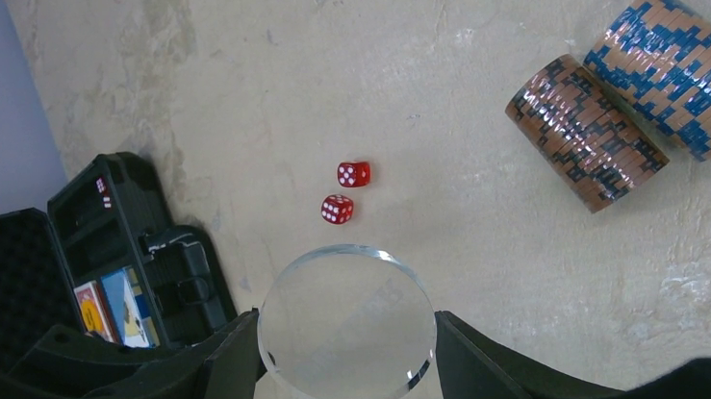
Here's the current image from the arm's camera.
What is the longest measurement of the brown-and-black roll at (586, 134)? I need it in metres. Digits only.
0.068
Roughly how far is the brown-and-blue roll at (681, 72) from the brown-and-black roll at (586, 134) in the actual scene? I need it in metres. Digits only.
0.040
